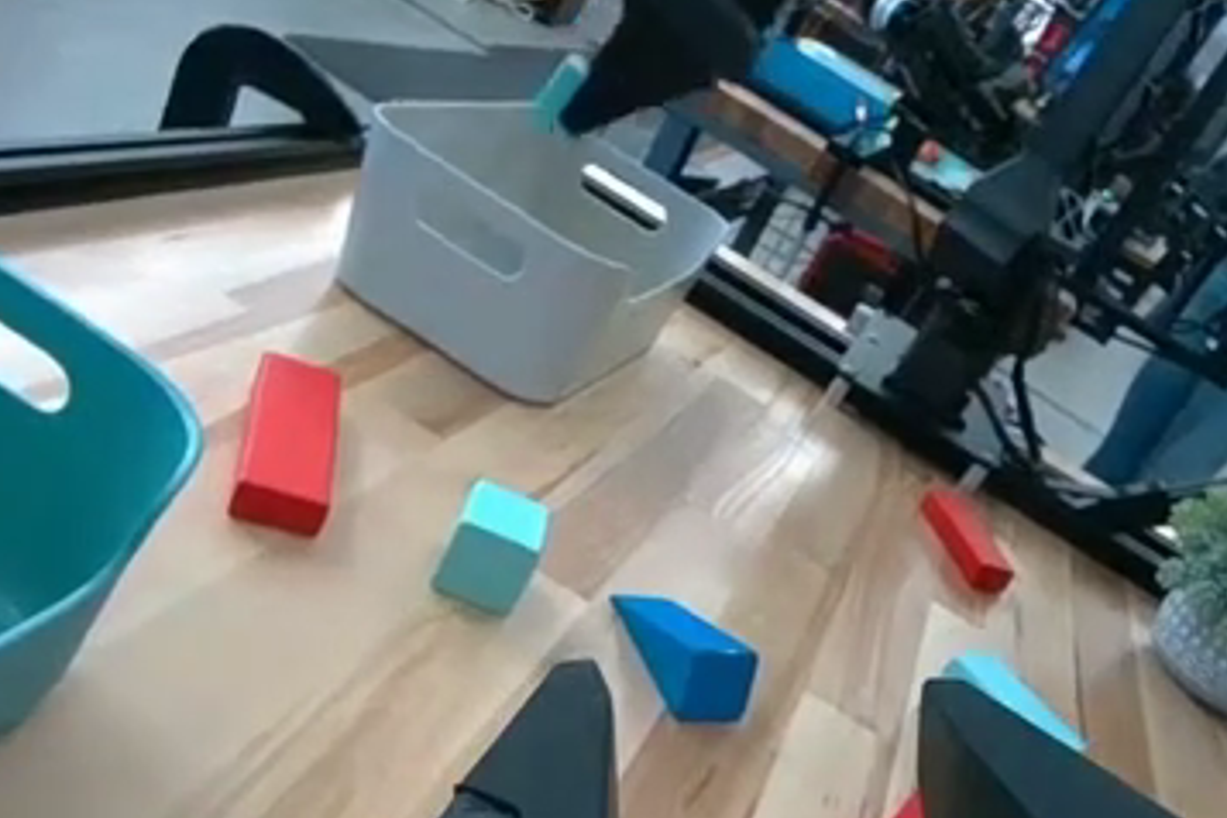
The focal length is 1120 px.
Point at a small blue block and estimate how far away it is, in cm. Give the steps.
Location: (702, 665)
Edge pixels: (627, 629), (746, 704)
Size in the image = √((746 − 627)² + (704 − 629)²) = 141 px
Real size ≈ 5.2 cm
Distance from the camera = focal length × real size / size in the image = 1120 × 5.2 / 141 = 41.3 cm
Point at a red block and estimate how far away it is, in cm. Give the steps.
Location: (290, 434)
Edge pixels: (246, 436), (333, 452)
Size in the image = √((333 − 246)² + (452 − 436)²) = 88 px
Real size ≈ 2.9 cm
Distance from the camera = focal length × real size / size in the image = 1120 × 2.9 / 88 = 36.9 cm
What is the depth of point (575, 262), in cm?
48.1
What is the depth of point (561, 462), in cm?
50.0
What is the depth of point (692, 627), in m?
0.411
